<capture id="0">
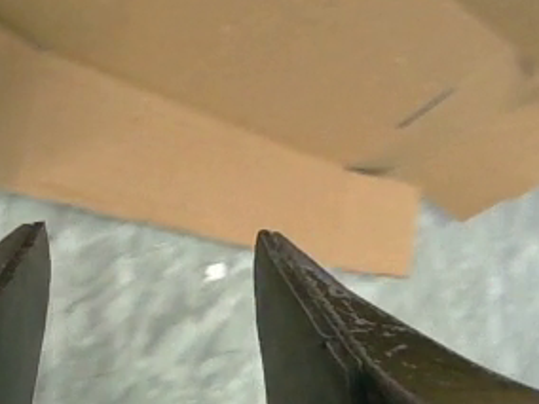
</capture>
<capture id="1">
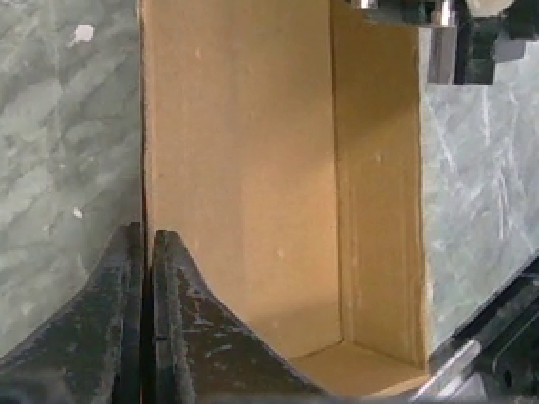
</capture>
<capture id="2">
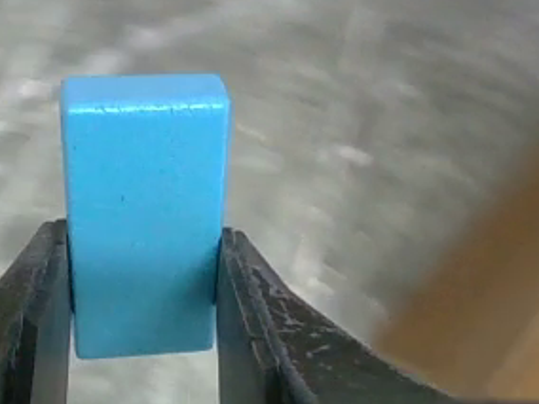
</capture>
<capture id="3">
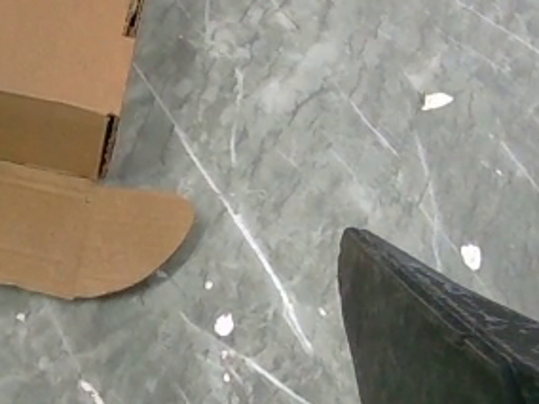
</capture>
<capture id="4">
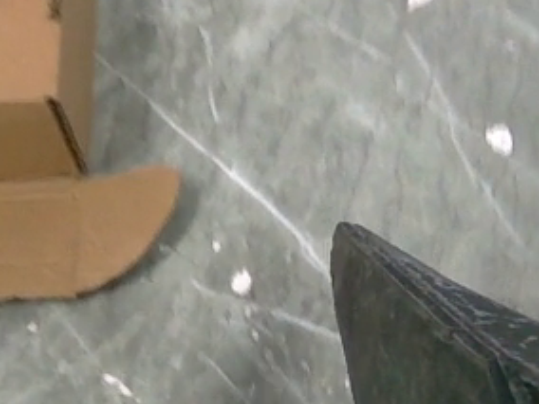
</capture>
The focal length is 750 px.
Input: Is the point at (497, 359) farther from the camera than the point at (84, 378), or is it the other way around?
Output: The point at (84, 378)
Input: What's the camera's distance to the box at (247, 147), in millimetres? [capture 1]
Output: 315mm
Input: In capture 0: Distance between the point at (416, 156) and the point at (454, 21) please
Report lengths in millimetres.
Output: 101mm
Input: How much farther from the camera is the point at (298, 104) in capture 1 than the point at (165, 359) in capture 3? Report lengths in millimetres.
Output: 71mm
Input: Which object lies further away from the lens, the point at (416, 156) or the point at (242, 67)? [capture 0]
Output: The point at (416, 156)
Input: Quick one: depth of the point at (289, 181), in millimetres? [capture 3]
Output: 300mm
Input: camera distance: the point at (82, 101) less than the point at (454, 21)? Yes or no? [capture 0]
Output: Yes
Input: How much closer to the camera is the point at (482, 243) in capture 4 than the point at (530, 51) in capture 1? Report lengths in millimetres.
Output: 199mm
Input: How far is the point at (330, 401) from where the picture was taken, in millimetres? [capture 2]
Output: 74mm
